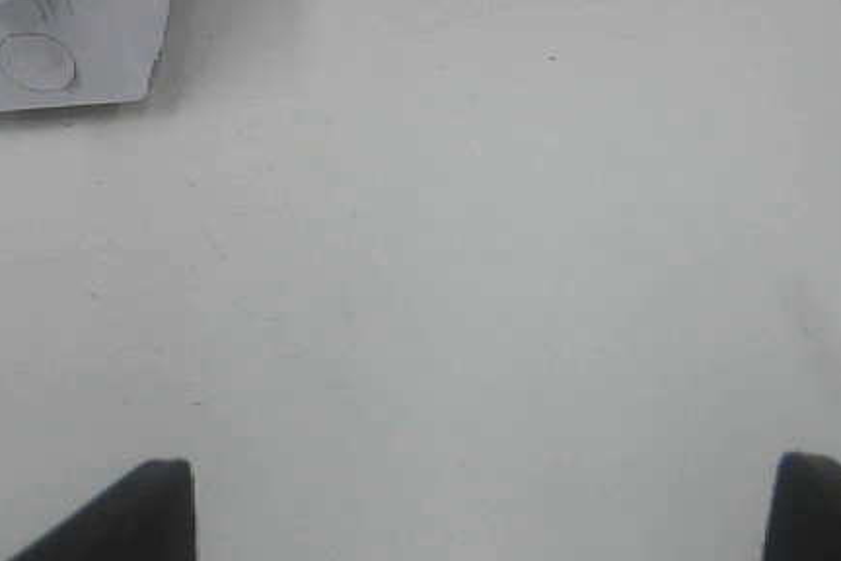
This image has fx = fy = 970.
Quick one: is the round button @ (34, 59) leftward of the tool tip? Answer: yes
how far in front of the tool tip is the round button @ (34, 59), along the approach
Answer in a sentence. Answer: In the pointing direction, the distance still to close between the jaws and the round button @ (34, 59) is 0.384 m.
